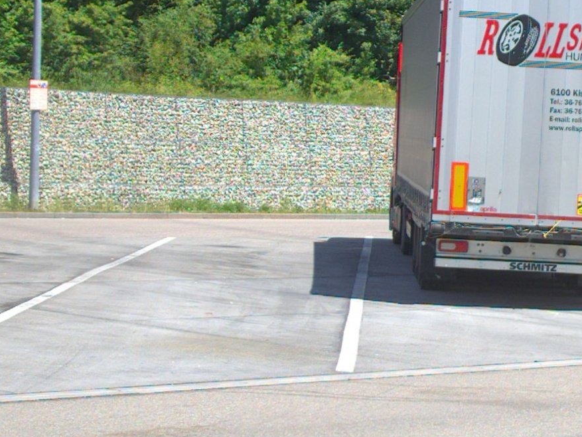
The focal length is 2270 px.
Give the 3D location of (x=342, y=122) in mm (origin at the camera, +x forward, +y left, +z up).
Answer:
(55060, -1243, 2305)

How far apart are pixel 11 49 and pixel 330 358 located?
32818mm

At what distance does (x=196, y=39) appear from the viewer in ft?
182

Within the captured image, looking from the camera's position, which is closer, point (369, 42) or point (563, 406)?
point (563, 406)

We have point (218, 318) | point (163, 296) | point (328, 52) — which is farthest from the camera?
point (328, 52)

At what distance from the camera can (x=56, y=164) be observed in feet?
158

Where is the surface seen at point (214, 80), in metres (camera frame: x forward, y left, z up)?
(56.18, 1.88, 3.39)

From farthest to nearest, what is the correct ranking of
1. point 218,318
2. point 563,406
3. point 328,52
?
1. point 328,52
2. point 218,318
3. point 563,406

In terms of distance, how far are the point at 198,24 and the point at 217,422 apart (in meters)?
41.0

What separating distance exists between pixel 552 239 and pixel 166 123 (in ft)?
73.6

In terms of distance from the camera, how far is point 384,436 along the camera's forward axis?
45.7ft

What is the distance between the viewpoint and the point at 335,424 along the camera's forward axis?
14.6 meters

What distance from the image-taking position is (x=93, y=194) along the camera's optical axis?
49694 millimetres

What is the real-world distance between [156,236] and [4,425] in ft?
83.4

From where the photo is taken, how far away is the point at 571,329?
79.0ft

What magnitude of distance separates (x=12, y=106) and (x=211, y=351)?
2911cm

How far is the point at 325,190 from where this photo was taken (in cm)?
5430

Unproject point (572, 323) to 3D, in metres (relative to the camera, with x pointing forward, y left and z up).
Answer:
(24.65, -3.06, -1.14)

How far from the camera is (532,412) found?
1556 cm

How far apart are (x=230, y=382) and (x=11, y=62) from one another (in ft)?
109

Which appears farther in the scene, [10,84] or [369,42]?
[369,42]

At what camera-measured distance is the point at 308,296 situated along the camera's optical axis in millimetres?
27146

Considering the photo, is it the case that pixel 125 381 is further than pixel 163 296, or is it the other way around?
pixel 163 296
